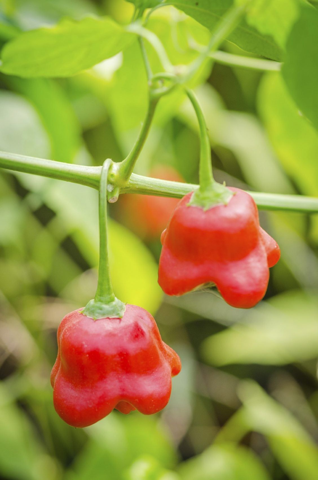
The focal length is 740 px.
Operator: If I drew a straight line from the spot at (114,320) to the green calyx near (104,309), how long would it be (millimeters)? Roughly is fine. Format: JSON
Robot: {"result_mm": 5}
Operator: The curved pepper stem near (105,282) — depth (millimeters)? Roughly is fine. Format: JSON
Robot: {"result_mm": 253}
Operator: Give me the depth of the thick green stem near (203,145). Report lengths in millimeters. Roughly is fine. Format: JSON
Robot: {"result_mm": 239}
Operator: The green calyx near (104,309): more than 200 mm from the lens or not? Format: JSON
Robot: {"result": true}
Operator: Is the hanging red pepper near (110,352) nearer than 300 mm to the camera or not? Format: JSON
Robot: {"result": true}
